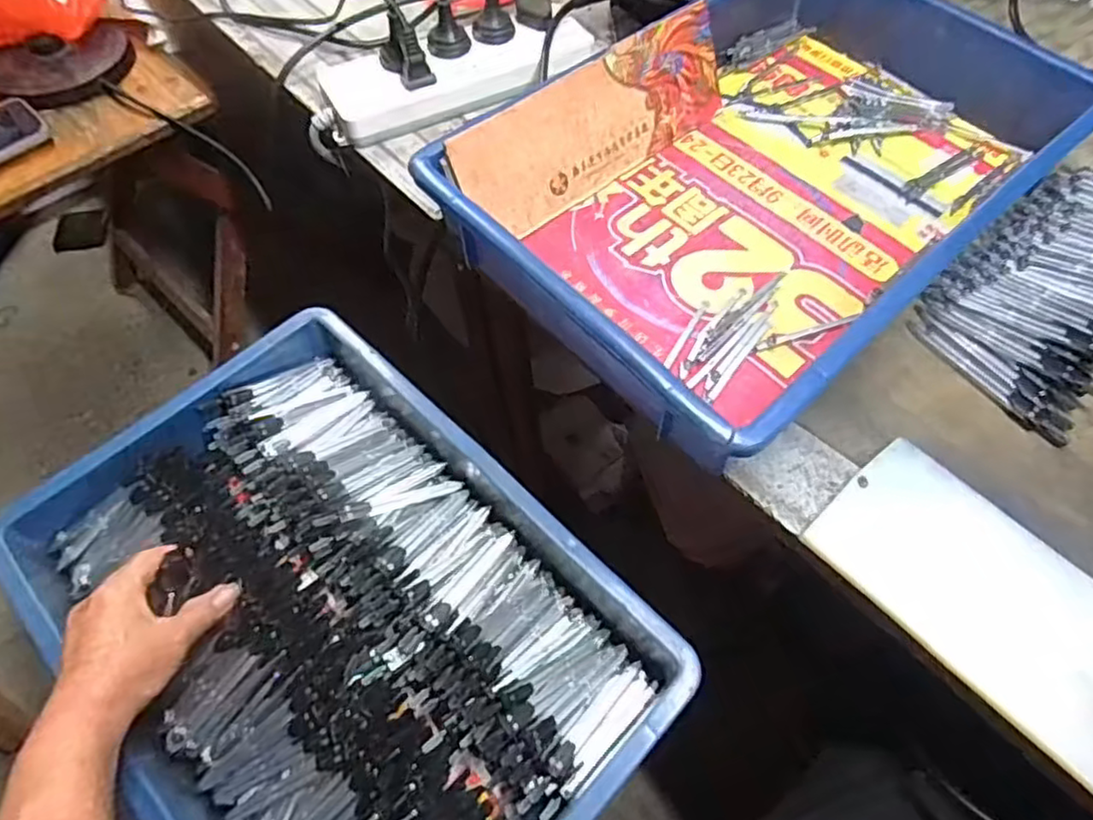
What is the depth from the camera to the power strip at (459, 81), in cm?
57.2
